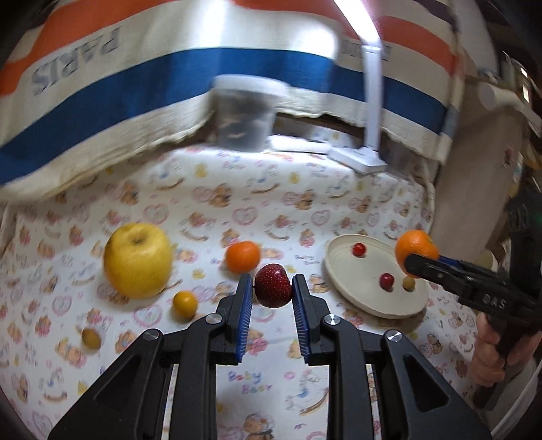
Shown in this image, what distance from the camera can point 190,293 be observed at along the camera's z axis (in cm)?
20.4

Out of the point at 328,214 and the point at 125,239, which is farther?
the point at 328,214

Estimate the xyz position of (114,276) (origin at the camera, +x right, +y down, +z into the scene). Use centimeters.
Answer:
(-16.1, 5.2, 16.7)

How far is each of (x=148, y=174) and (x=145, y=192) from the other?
0.087 ft

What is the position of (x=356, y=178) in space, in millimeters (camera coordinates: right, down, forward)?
(150, -82, 332)

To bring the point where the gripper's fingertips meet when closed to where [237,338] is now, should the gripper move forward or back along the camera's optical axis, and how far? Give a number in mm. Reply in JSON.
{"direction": "back", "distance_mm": 58}

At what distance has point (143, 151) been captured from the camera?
0.200 metres

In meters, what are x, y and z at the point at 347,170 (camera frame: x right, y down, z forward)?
(0.130, -0.094, 0.323)

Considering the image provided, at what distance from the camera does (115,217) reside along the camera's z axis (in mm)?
244

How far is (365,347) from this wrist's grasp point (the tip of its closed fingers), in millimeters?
77

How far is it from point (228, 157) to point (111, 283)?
8.35 inches

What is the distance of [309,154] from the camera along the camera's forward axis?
33.6cm

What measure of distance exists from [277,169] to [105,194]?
0.251m

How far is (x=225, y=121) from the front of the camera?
253 mm

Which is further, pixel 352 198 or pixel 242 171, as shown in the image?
pixel 352 198

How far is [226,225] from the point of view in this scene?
0.310 meters

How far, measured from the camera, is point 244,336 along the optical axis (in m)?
0.079

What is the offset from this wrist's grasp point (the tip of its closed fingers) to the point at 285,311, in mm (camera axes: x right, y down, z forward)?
(19, 69, 105)

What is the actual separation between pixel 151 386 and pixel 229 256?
22.0 cm

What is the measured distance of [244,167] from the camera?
0.268m

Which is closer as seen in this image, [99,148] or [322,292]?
[99,148]

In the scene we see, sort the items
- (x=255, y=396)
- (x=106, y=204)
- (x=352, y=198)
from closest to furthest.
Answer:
1. (x=255, y=396)
2. (x=106, y=204)
3. (x=352, y=198)

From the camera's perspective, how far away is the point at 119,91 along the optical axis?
0.147 meters

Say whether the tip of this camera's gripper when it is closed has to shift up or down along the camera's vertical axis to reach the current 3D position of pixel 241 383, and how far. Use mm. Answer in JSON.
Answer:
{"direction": "down", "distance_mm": 111}

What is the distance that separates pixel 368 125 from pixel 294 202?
221mm

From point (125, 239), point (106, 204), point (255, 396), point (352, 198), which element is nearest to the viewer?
point (255, 396)

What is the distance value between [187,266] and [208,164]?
0.463 ft
